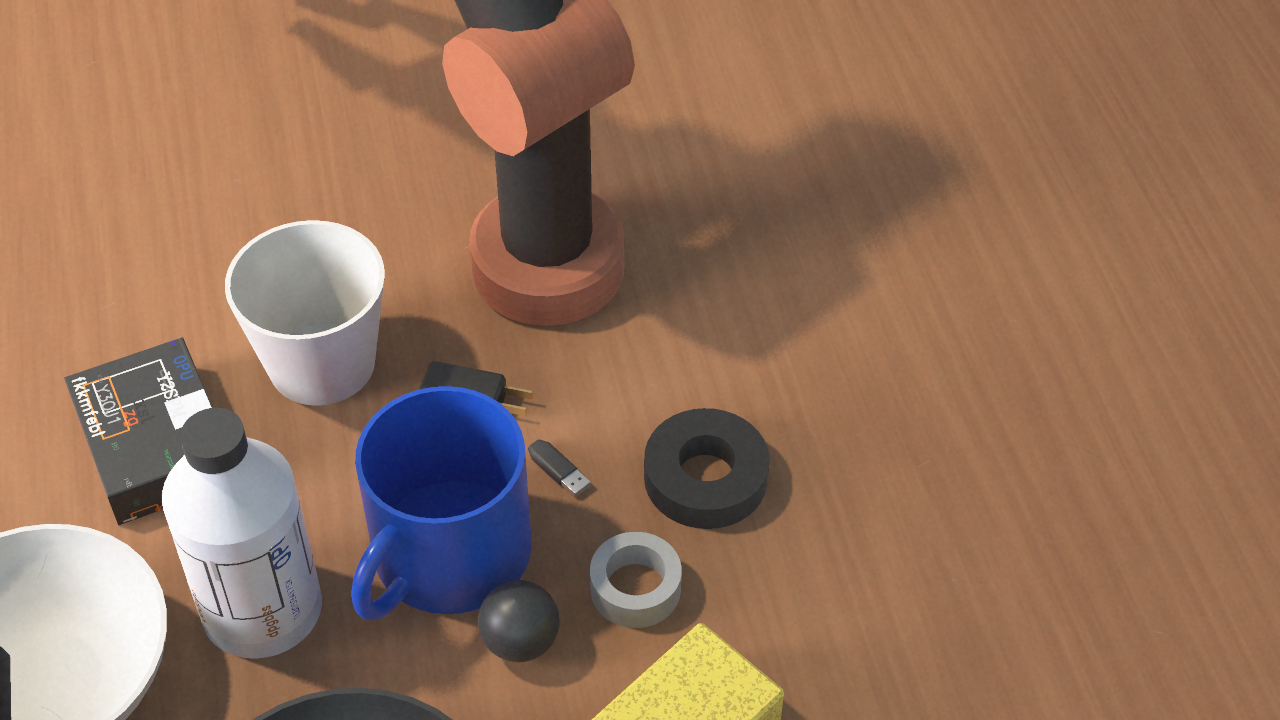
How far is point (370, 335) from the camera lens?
3.504 ft

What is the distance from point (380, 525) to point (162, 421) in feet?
0.556

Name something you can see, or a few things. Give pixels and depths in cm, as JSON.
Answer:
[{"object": "plug", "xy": [558, 467], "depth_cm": 105.9}]

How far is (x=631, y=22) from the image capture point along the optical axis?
4.305 ft

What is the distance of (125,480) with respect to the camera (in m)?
1.026

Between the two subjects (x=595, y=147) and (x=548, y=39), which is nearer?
(x=548, y=39)

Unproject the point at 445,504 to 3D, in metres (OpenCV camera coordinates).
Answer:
(-0.109, 0.081, 1.048)

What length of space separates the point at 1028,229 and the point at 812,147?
152 millimetres

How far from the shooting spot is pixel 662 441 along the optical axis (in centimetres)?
105.8

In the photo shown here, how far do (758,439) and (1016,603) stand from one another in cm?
16.9

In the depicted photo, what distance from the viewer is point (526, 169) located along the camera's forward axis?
3.469 ft

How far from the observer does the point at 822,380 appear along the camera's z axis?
111.1 cm

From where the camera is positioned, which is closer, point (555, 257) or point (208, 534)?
point (208, 534)

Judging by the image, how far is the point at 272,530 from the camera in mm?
915

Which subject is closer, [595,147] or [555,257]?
[555,257]

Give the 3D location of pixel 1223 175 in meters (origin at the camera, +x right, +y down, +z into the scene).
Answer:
(0.382, -0.121, 1.220)

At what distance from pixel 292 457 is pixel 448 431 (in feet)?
0.359

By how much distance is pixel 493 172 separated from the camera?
3.997 ft
